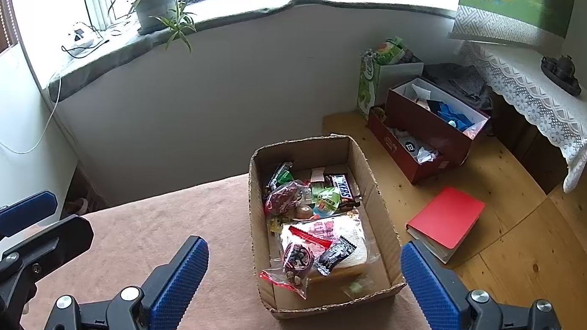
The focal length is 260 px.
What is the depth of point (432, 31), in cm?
82.6
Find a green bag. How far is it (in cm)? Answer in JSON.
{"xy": [390, 52], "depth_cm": 75.5}
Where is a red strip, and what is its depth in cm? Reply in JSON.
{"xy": [313, 240], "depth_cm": 30.4}
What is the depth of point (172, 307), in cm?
7.1
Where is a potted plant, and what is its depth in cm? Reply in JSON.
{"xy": [155, 6], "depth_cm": 55.2}
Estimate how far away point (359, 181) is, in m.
0.41
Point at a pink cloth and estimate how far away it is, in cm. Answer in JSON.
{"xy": [220, 216], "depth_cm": 40.1}
